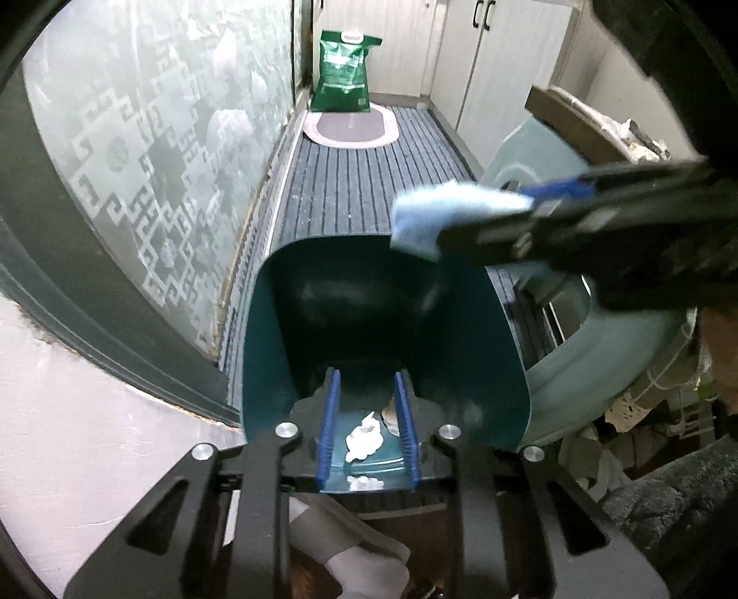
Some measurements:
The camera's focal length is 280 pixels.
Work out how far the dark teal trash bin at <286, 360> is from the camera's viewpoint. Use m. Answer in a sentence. The dark teal trash bin at <286, 360> lies at roughly 0.337 m from the camera.
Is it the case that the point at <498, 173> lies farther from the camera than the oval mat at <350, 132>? nope
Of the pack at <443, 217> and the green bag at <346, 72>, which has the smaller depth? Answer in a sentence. In the depth comparison of the pack at <443, 217> and the green bag at <346, 72>, the closer one is the pack.
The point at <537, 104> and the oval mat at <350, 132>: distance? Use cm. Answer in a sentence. The distance of the point at <537, 104> from the oval mat at <350, 132> is about 95.4 cm.
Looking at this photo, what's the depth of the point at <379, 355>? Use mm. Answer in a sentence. Seen from the camera, the point at <379, 355> lies at a depth of 480 mm.
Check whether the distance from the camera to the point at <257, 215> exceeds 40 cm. yep
